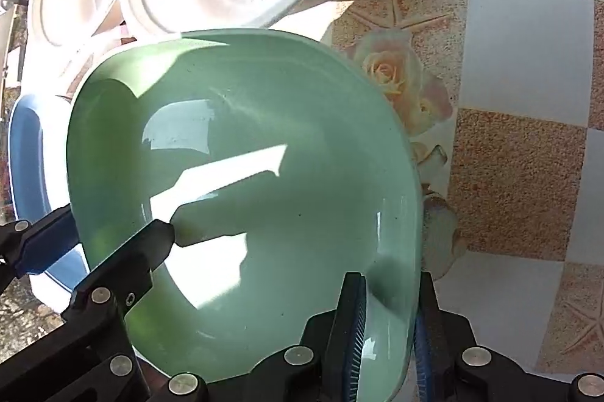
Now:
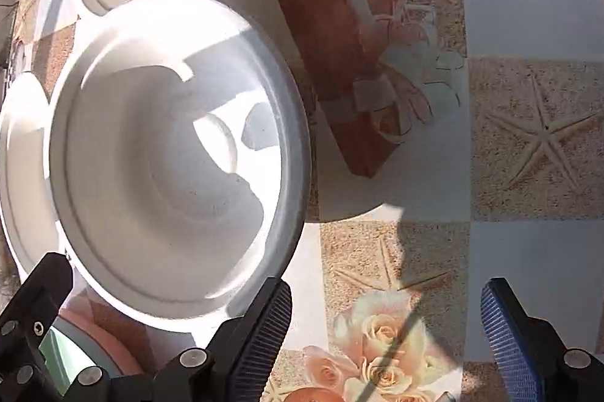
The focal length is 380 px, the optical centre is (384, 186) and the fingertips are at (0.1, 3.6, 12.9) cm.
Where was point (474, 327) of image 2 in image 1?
[470, 69]
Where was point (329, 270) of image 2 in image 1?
[341, 10]
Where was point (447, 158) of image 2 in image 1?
out of view
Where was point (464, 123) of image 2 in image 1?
out of view
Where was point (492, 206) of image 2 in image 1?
out of view
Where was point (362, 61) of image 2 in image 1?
out of view
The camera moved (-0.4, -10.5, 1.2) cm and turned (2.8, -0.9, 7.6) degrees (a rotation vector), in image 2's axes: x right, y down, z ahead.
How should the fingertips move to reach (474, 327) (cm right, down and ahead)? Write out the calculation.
Match in image 1: (470, 69)
Lens distortion: small
Corrected for the turn = (470, 69) rotated by (-2.8, 0.9, -7.6) degrees = (460, 78)
Disparity in y = 78 - 327 = -249 px
Pixels from centre = 78 - 186 = -108 px
Depth = (focal length * move down - pixels from centre * move ahead) / disparity = (380 * (-10.5) - (-108) * 1.2) / (-249) = (-3990 - (-129.6)) / (-249) = -3860.4 / (-249) = 15.5 cm
Right of the camera ~ 4.0 cm
Down from the camera ~ 6.2 cm
From the fingertips = (right, down, depth) - fingertips = (4.0, 6.2, 15.5) - (0.1, 3.6, 12.9) = (3.9, 2.6, 2.6) cm
Would the fingertips close on that exact spot? no
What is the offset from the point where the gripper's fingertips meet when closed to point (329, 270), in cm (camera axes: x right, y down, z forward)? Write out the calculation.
Match in image 1: (341, 10)
Lens distortion: too large to triangulate
Estimated depth ~ 15.3 cm
Right of the camera = (x - centre x) * depth / focal length = (329 - 384) * 15.3 / 380 = -2.2 cm
Down from the camera = (y - centre y) * depth / focal length = (270 - 186) * 15.3 / 380 = 3.4 cm
From the fingertips = (right, down, depth) - fingertips = (-2.2, 3.4, 15.3) - (0.1, 3.6, 12.9) = (-2.3, -0.2, 2.4) cm
Would the fingertips close on that exact spot? no
